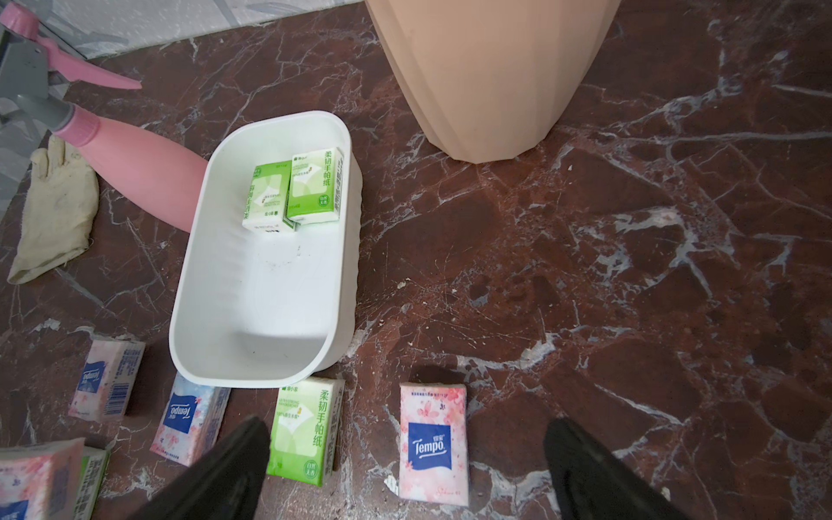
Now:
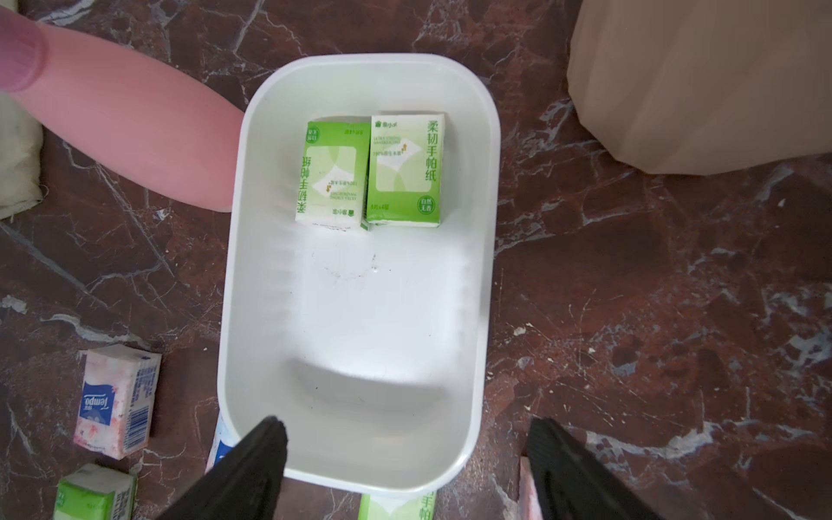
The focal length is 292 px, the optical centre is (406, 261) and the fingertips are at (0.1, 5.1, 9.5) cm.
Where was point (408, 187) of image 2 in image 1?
[312, 191]
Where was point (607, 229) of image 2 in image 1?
[456, 204]
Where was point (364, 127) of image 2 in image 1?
[288, 162]
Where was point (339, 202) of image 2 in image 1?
[269, 207]
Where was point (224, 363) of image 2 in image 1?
[174, 321]
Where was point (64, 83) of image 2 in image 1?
[106, 141]
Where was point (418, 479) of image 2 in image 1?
[296, 373]
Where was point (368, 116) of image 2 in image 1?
[291, 157]
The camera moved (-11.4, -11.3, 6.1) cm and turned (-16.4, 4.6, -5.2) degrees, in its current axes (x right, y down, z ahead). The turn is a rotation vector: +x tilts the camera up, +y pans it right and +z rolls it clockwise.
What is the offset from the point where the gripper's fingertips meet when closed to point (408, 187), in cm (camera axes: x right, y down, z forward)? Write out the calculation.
Same point in image 1: (312, 191)
Lens distortion: small
Without the rotation = (312, 191) rotated by (16.4, -4.6, 5.2) degrees = (283, 78)
Disparity in x = 283 - 408 = -125 px
Pixels from centre = 283 - 406 = -123 px
Depth = (focal length * move right - pixels from centre * move ahead) / disparity = (292 * (-11.4) - (-123) * 6.1) / (-125) = (-3328.8 - (-750.3)) / (-125) = -2578.5 / (-125) = 20.6 cm
Right of the camera ~ 0.1 cm
Down from the camera ~ -4.9 cm
Offset = (right, down, depth) - fingertips = (0.1, -4.9, 20.6) - (0.1, 5.1, 9.5) = (0.0, -10.0, 11.1) cm
Would the fingertips close on that exact spot? no
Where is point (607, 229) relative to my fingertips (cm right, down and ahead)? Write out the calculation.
Same point in image 1: (456, 204)
Lens distortion: small
Without the rotation = (456, 204) rotated by (16.4, -4.6, 5.2) degrees = (445, 115)
Disparity in x = 445 - 607 = -162 px
Pixels from centre = 445 - 406 = 39 px
Depth = (focal length * move right - pixels from centre * move ahead) / disparity = (292 * (-11.4) - 39 * 6.1) / (-162) = (-3328.8 - 237.9) / (-162) = -3566.7 / (-162) = 22.0 cm
Right of the camera = (x - centre x) * depth / focal length = (607 - 406) * 22.0 / 292 = 15.1 cm
Down from the camera = (y - centre y) * depth / focal length = (229 - 261) * 22.0 / 292 = -2.4 cm
Offset = (right, down, depth) - fingertips = (15.1, -2.4, 22.0) - (0.1, 5.1, 9.5) = (15.0, -7.5, 12.5) cm
Would the fingertips close on that exact spot? no
